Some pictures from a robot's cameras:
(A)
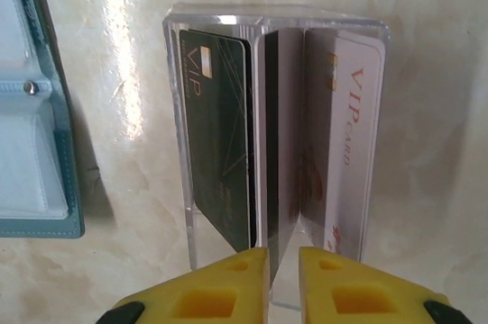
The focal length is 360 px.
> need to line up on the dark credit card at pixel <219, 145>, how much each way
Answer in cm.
Left 2.5 cm and up 0.7 cm
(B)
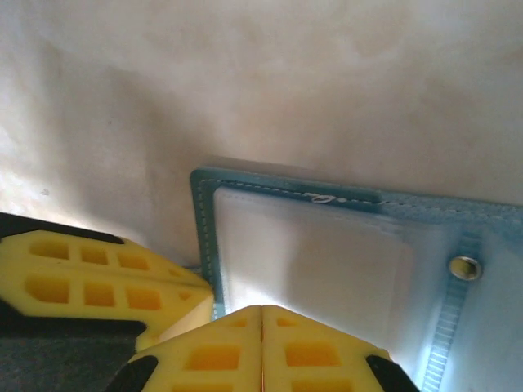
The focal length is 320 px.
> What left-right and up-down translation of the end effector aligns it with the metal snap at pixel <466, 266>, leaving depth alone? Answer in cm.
Right 4.6 cm and up 2.7 cm
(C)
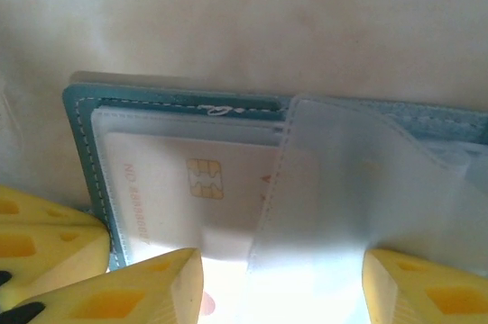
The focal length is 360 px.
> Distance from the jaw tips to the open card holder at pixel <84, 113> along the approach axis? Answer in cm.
1.6 cm
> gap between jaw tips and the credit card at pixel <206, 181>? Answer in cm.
3.1 cm
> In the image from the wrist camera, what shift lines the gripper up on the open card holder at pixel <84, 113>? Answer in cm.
Left 5.2 cm and up 3.7 cm
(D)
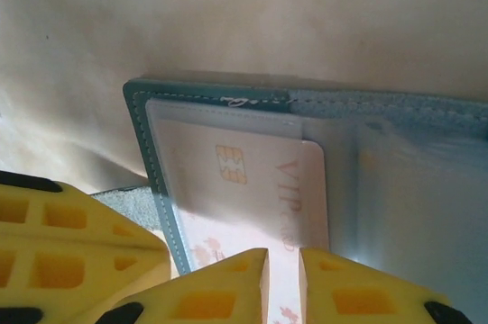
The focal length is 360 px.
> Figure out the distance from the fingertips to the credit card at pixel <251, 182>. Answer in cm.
2.3 cm
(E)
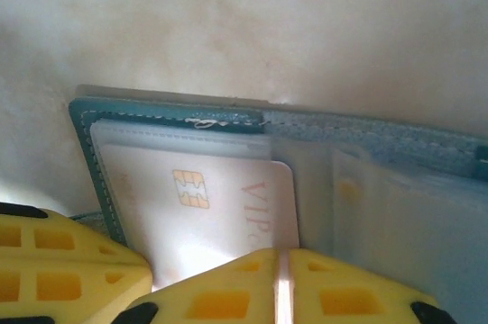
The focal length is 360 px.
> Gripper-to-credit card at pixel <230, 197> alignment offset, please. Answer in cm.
Left 1.3 cm and up 1.9 cm
